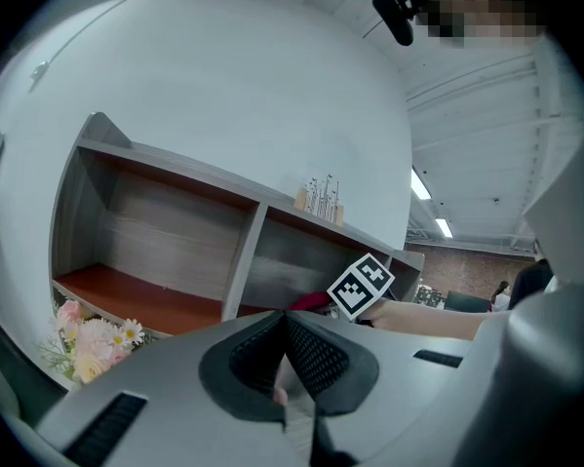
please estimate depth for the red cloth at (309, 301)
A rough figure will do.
0.32m
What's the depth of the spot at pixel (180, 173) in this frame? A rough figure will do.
0.14m
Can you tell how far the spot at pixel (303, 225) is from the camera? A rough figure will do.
0.27m
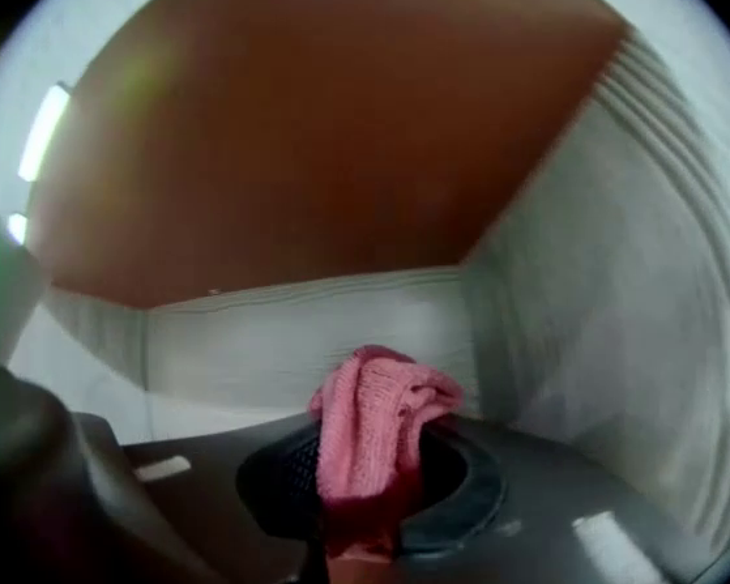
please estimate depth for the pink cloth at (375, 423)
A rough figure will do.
0.07m
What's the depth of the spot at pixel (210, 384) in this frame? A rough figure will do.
0.12m
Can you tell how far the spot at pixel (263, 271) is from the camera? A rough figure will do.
0.11m
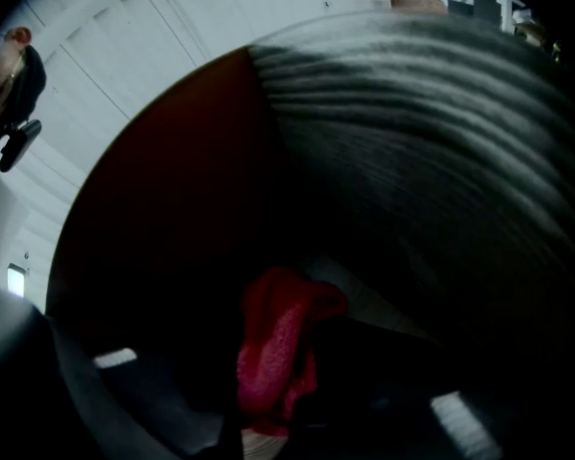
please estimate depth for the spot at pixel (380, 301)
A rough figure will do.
0.11m
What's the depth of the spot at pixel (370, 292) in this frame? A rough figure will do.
0.11m
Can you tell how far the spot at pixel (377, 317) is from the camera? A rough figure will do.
0.10m
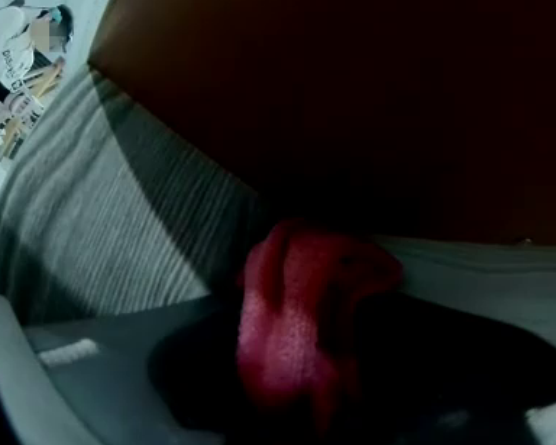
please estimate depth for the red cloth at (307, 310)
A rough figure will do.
0.08m
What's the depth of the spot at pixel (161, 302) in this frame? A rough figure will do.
0.08m
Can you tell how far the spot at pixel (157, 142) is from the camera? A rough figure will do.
0.06m
